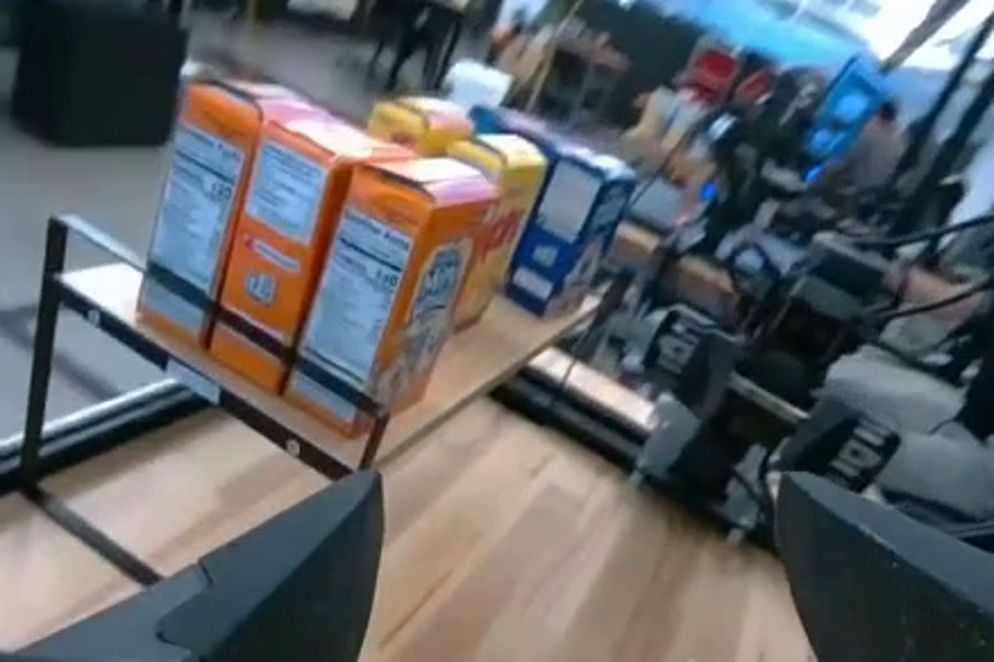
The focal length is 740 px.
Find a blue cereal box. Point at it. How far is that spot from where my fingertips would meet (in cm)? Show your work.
Where the fingertips would meet: at (590, 509), depth ≈ 11.0 cm
Blue cereal box: at (579, 207), depth ≈ 55.8 cm
Ahead = object depth - fingertip depth = 55.8 - 11.0 = 44.8 cm
Right of the fingertips ≈ 3.3 cm
Down from the fingertips ≈ -15.1 cm
Distance = √(ahead² + right² + down²) = √(44.8² + 3.3² + (-15.1)²) = 47.4 cm
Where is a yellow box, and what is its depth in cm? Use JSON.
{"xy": [423, 123], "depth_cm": 44.9}
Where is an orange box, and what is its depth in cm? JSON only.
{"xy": [223, 114], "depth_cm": 31.8}
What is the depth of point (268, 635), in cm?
6.9
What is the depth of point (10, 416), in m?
1.672
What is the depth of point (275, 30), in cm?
431.3
